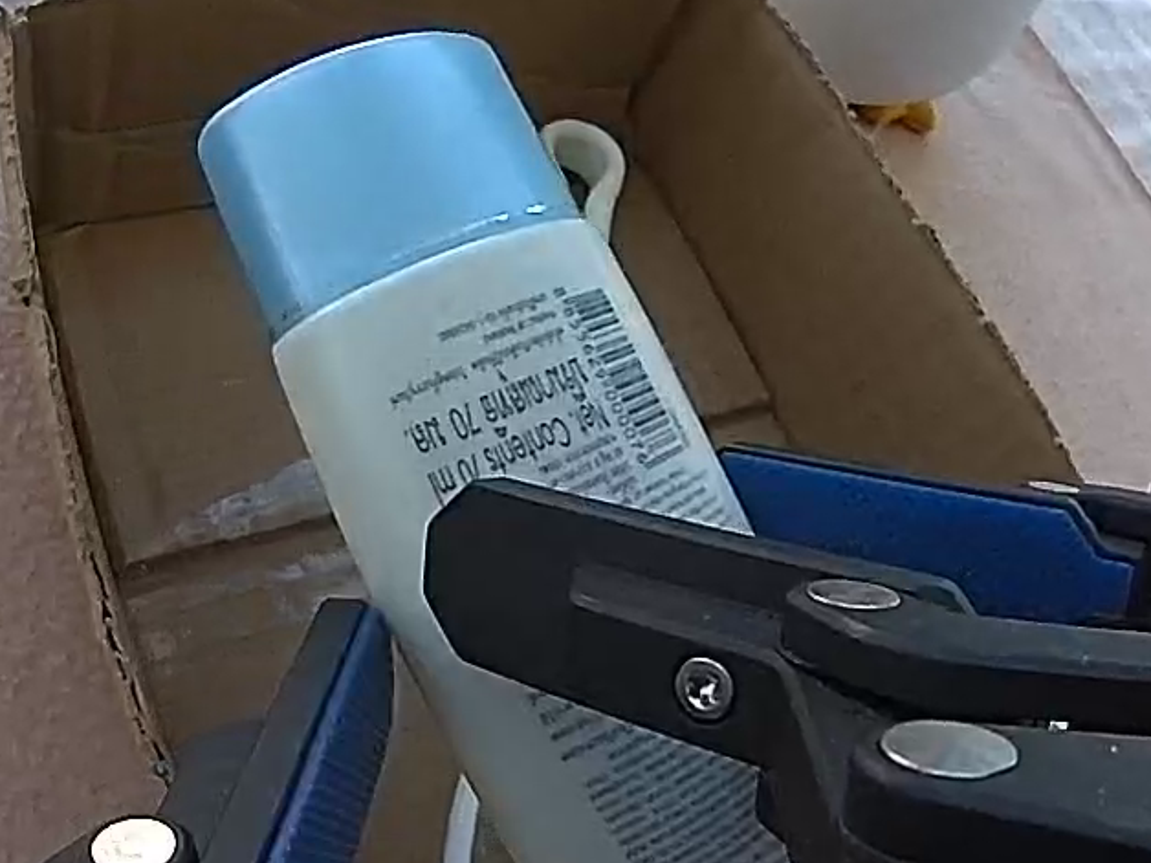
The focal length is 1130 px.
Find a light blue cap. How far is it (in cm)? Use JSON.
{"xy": [380, 154], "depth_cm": 12.5}
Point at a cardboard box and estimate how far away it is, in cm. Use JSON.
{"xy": [818, 319], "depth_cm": 25.3}
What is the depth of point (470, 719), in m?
0.112
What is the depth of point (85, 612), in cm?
18.8
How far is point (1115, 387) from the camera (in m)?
0.327
